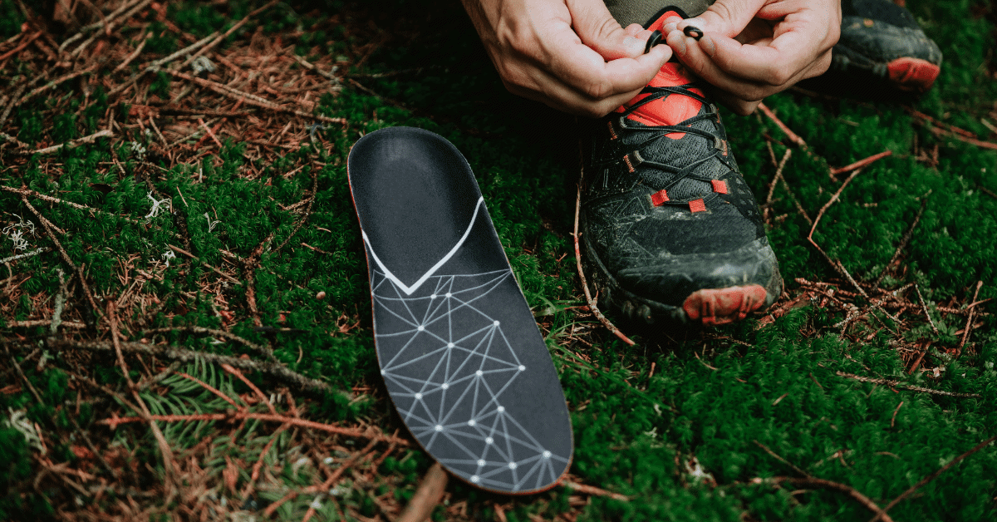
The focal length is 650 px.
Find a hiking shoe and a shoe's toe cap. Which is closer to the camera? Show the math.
Hiking shoe: pixel (673, 209), depth ~ 45.2 cm
Shoe's toe cap: pixel (709, 282), depth ~ 41.0 cm
Depths: 41.0 < 45.2
Closer: shoe's toe cap
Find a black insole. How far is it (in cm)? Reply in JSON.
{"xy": [454, 318], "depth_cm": 42.8}
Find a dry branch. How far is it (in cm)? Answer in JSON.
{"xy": [203, 357], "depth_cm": 38.9}
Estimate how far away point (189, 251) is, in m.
0.450
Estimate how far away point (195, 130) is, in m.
0.521
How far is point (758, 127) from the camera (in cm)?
57.2
